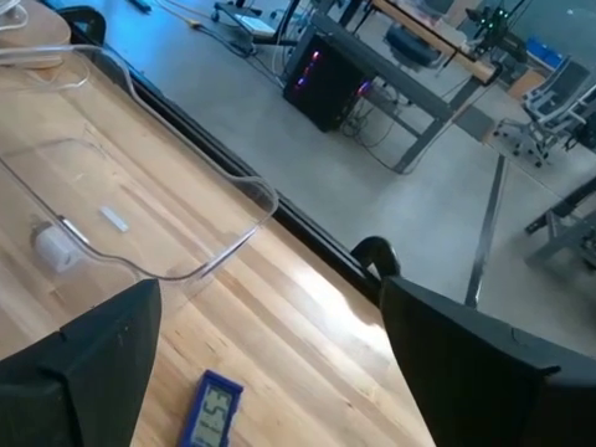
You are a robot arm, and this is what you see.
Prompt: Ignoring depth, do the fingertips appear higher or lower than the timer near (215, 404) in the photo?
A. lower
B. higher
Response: B. higher

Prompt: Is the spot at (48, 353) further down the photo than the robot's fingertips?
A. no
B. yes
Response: B. yes

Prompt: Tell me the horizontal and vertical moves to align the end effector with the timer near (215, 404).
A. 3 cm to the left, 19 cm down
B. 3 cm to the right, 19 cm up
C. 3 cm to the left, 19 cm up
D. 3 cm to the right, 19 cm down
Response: A. 3 cm to the left, 19 cm down

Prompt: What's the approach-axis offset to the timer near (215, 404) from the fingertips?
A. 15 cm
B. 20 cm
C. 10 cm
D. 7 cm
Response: A. 15 cm

